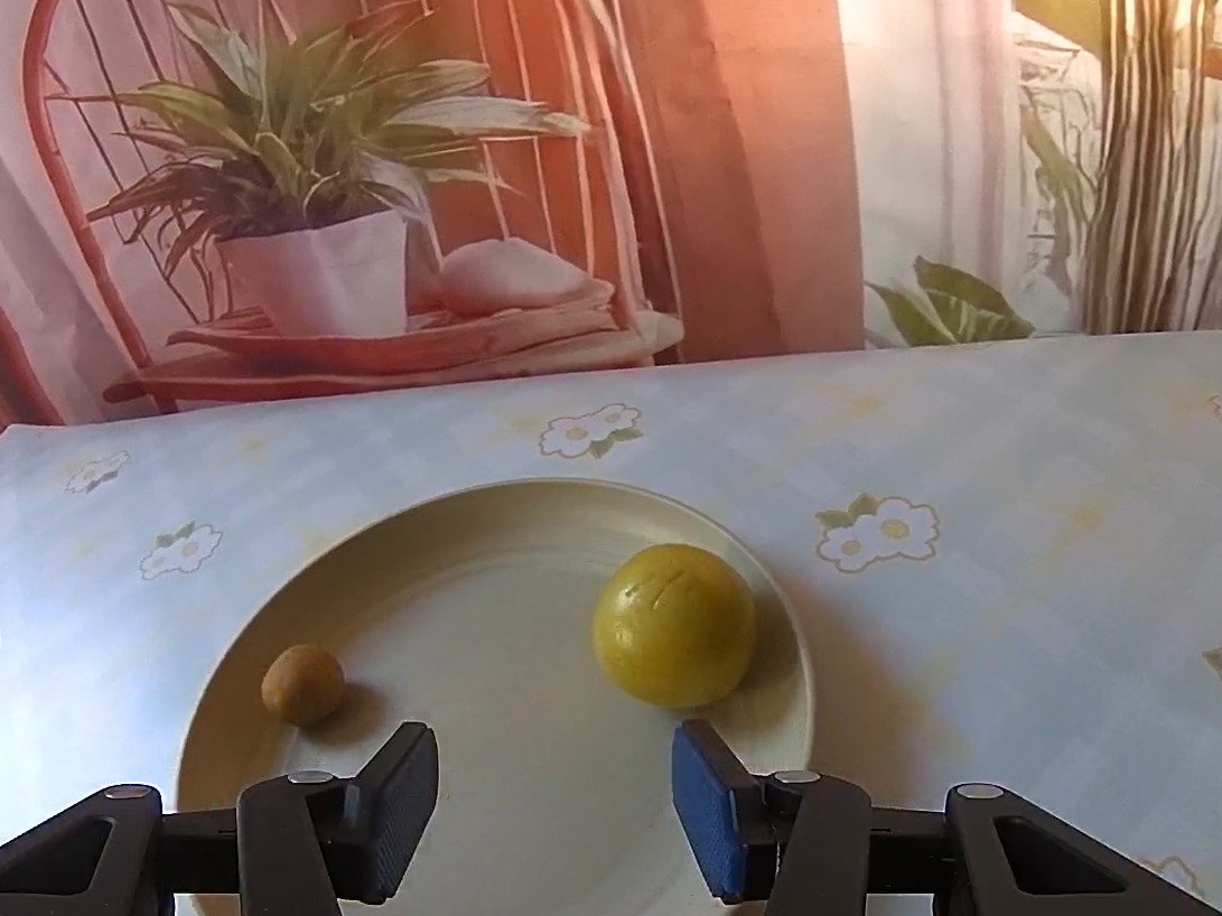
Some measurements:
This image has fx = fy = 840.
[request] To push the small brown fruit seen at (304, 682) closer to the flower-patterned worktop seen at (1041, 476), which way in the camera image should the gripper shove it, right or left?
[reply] right
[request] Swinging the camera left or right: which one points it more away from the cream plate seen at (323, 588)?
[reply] right
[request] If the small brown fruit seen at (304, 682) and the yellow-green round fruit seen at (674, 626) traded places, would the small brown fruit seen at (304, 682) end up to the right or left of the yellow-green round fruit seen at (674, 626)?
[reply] right
